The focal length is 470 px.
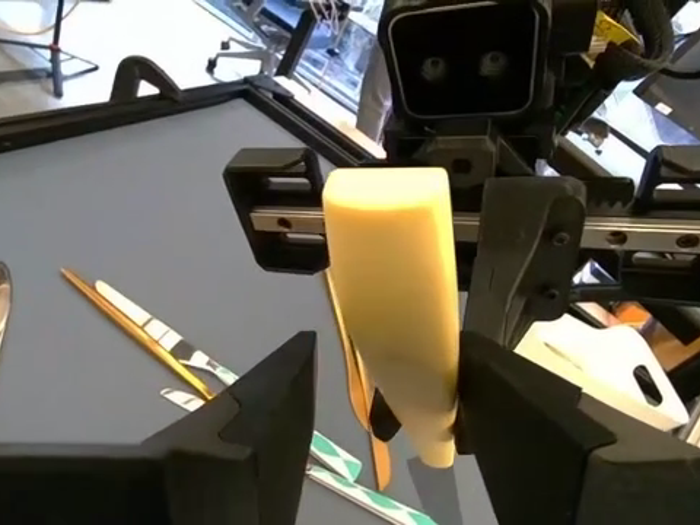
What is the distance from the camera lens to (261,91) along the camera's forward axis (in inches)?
26.94

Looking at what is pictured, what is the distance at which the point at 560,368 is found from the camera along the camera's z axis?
433mm

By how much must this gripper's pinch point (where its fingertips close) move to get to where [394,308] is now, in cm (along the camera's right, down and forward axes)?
(0.0, -1.2, -2.6)

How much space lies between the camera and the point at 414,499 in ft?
1.104

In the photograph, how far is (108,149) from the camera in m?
0.441

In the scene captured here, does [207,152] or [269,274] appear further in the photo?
[207,152]

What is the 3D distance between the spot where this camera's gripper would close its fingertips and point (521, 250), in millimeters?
50

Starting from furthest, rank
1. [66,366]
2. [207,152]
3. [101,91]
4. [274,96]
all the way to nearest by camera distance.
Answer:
[101,91] → [274,96] → [207,152] → [66,366]

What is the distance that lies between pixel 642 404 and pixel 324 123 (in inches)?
21.36

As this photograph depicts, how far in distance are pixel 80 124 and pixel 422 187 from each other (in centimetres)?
45.8

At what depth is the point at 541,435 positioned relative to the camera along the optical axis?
2.71 inches

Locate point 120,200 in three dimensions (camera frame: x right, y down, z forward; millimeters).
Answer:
(-199, -54, 403)

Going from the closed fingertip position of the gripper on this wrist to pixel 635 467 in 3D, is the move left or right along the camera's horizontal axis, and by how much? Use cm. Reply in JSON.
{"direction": "right", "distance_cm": 2.3}

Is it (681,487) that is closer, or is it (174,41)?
(681,487)

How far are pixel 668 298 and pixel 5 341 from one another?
33.3 centimetres

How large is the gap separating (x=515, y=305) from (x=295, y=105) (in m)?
0.648

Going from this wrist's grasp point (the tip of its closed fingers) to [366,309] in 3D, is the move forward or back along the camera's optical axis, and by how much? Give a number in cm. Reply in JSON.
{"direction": "back", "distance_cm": 2.5}

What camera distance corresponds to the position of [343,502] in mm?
306

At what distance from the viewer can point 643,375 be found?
1.765ft

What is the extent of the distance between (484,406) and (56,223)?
0.365 m

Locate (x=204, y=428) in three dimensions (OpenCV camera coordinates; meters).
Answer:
(-0.019, 0.022, 0.061)

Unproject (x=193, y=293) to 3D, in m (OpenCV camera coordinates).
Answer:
(-0.124, 0.025, 0.370)

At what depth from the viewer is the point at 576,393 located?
0.074 m

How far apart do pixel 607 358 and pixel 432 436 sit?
532 mm

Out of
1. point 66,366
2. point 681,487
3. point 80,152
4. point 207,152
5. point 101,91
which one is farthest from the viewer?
point 101,91

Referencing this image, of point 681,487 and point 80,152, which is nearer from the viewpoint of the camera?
point 681,487

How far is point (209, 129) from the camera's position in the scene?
56.1cm
